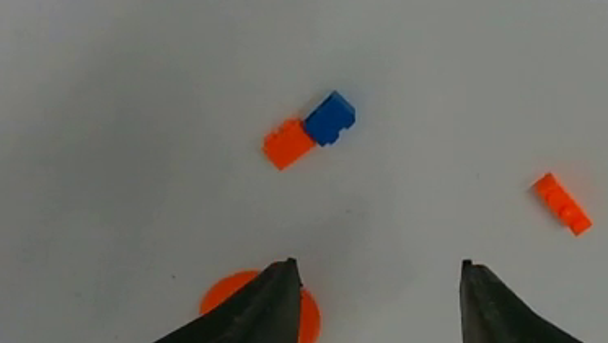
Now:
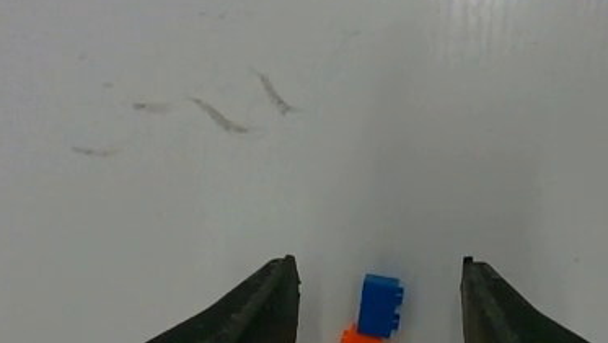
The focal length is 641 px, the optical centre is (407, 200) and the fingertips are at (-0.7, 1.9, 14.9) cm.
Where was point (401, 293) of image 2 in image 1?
[352, 122]
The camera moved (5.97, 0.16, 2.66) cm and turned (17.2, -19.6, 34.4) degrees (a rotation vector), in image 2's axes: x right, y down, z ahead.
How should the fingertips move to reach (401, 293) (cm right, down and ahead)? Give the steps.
Match in image 1: (352, 122)
Lens distortion: small
Corrected for the turn = (352, 122) rotated by (-17.2, 19.6, -34.4) degrees = (586, 286)
Disparity in x = 586 - 401 = 185 px
Pixels from centre = 586 - 407 = 179 px
Depth = (focal length * move right - pixels from centre * move ahead) / disparity = (641 * 5.97 - 179 * 2.66) / 185 = (3826.77 - 476.14) / 185 = 3350.63 / 185 = 18.1 cm
Right of the camera = (x - centre x) * depth / focal length = (401 - 407) * 18.1 / 641 = -0.2 cm
Down from the camera = (y - centre y) * depth / focal length = (293 - 200) * 18.1 / 641 = 2.6 cm
From the fingertips = (right, down, depth) - fingertips = (-0.2, 2.6, 18.1) - (-0.7, 1.9, 14.9) = (0.5, 0.7, 3.2) cm
Between the fingers? no
